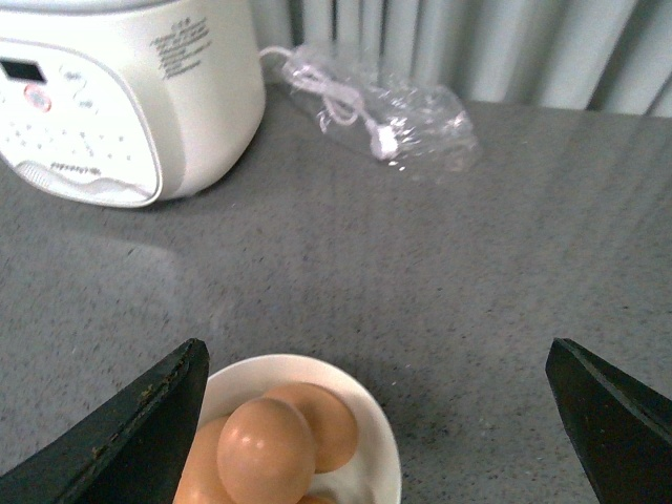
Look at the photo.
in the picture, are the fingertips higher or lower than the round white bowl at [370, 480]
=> Higher.
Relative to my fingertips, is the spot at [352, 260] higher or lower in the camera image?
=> Higher.
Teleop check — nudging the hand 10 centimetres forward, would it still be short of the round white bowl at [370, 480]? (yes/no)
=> No.
